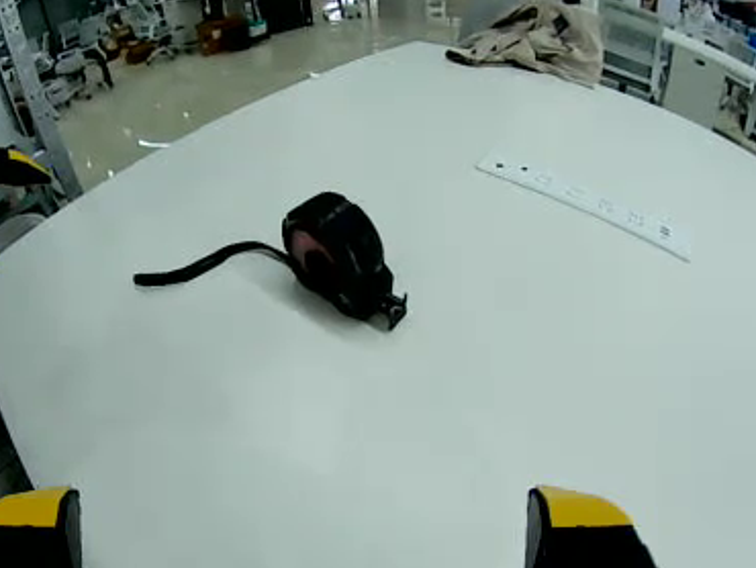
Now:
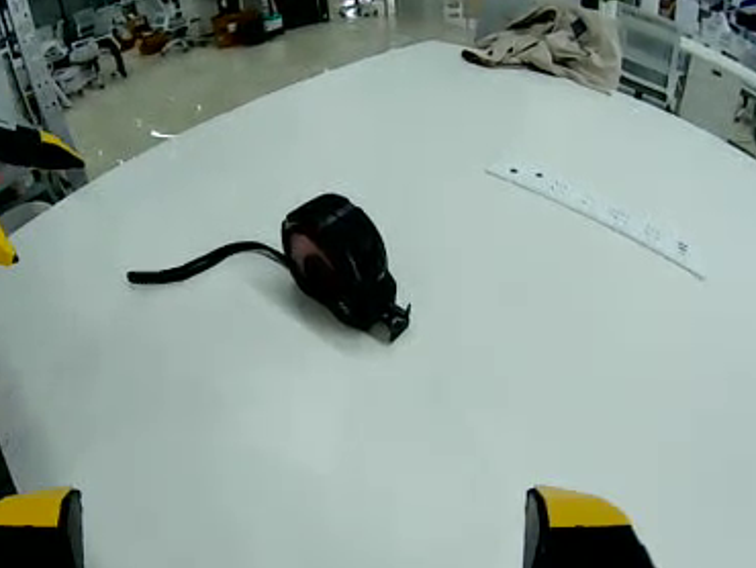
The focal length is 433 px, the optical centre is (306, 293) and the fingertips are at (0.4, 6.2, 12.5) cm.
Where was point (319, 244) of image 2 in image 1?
[320, 239]
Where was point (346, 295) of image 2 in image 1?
[346, 288]
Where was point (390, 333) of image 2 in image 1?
[389, 322]
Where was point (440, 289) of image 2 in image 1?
[438, 284]
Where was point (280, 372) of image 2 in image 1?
[282, 369]
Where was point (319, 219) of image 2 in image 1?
[319, 216]
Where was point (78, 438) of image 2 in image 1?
[81, 439]
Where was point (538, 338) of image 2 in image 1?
[531, 324]
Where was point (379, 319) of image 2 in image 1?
[377, 309]
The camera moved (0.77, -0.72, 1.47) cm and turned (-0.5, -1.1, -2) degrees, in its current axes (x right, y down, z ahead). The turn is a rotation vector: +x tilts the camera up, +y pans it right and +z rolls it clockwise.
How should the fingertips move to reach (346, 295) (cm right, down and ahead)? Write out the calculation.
Match in image 1: (346, 288)
Lens distortion: small
With the camera's turn undone = (346, 288) rotated by (0.5, 1.1, 2) degrees = (355, 286)
Disparity in x = 355 − 346 = 9 px, too small to triangulate
Depth ≈ 30.9 cm
Right of the camera = (x − centre x) × depth / focal length = (346 − 306) × 30.9 / 433 = 2.9 cm
Down from the camera = (y − centre y) × depth / focal length = (295 − 293) × 30.9 / 433 = 0.1 cm
Offset = (right, down, depth) − fingertips = (2.9, 0.1, 30.9) − (0.4, 6.2, 12.5) = (2.5, -6.1, 18.4) cm
Between the fingers? no
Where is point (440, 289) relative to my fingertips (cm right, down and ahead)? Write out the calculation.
Match in image 1: (438, 284)
Lens distortion: small
With the camera's turn undone = (438, 284) rotated by (0.5, 1.1, 2) degrees = (447, 285)
Disparity in x = 447 − 440 = 7 px, too small to triangulate
Depth ≈ 35.4 cm
Right of the camera ≈ 11.3 cm
Down from the camera ≈ -0.4 cm
Offset = (right, down, depth) − fingertips = (11.3, -0.4, 35.4) − (0.4, 6.2, 12.5) = (10.9, -6.6, 22.9) cm
Between the fingers? no
